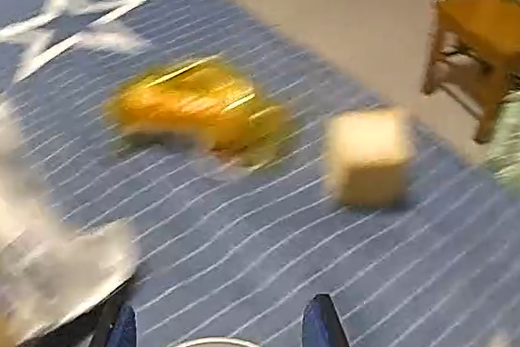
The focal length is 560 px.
For someone behind the camera facing the same way, is the sponge block at column 367, row 146 on their left-hand side?
A. yes
B. no

B

Is there more horizontal room between the sponge block at column 367, row 146 and the left edge of the photo than between it and the right edge?
A. yes
B. no

A

